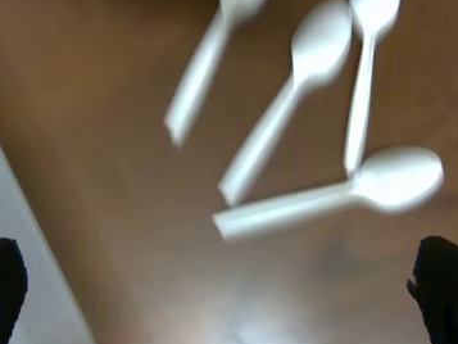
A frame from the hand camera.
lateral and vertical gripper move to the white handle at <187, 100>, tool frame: Left 2 cm and down 5 cm.
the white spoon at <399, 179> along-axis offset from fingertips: 18 cm.
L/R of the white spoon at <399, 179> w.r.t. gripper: Right.
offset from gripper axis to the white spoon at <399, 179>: Right 13 cm and down 9 cm.
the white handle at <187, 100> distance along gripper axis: 23 cm.
